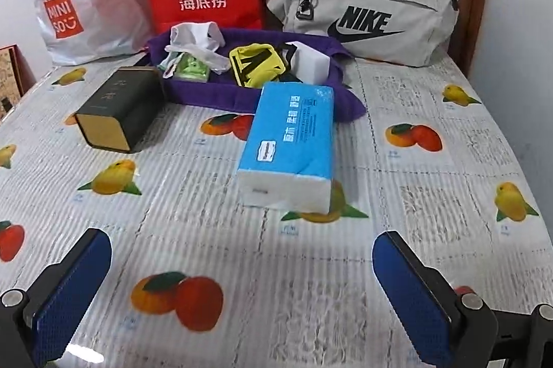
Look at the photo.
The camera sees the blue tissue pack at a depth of 28.6 centimetres.
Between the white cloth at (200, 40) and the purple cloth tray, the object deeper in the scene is the white cloth.
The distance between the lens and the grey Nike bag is 48.8 centimetres.
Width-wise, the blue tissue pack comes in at 8.5 centimetres.
